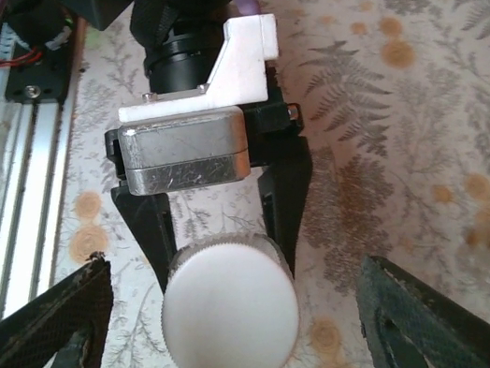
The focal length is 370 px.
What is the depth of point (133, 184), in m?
0.12
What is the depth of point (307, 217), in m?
0.37
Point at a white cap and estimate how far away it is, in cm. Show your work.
Location: (231, 307)
Edges: (163, 309), (297, 309)
Size in pixels = 297 − 163 = 134 px
Physical size ≈ 3.8 cm
Depth = focal length × physical size / size in pixels = 370 × 3.8 / 134 = 10.5 cm
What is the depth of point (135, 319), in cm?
33.8
